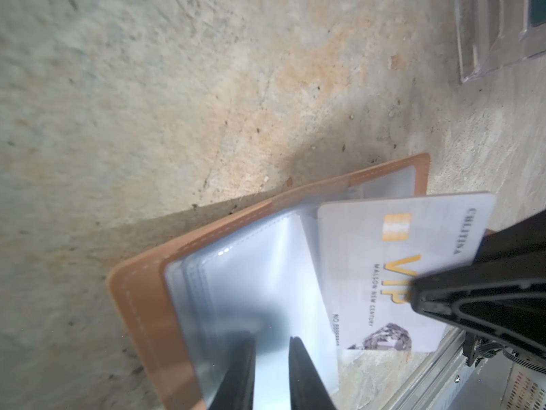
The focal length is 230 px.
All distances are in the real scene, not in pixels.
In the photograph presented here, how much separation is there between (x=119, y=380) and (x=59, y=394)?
0.016 m

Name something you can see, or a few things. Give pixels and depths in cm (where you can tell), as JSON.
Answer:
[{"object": "clear sleeve", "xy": [267, 284]}, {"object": "card holder", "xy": [140, 301], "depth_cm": 7.4}, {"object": "white card", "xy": [398, 269], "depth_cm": 9.7}]

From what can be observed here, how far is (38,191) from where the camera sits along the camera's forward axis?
0.190ft

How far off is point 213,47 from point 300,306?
0.351 feet

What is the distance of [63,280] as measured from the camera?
0.063 m

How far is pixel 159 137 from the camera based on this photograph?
71mm

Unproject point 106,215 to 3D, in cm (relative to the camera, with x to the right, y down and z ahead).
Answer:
(-4.8, 0.3, 6.6)

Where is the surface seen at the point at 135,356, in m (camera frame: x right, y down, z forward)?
(-0.048, 0.049, 0.076)

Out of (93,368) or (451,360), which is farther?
(451,360)

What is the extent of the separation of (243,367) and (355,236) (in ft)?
0.199

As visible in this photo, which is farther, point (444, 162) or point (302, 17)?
point (444, 162)

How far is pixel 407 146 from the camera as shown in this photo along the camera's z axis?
5.81 inches

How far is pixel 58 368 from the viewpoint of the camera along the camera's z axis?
6.5 centimetres

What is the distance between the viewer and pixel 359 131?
12.0cm

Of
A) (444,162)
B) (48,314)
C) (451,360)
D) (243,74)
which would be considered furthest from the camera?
(451,360)

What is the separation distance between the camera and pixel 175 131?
73mm

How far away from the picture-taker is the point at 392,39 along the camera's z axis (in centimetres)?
12.3

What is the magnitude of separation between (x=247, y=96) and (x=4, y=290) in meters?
0.086
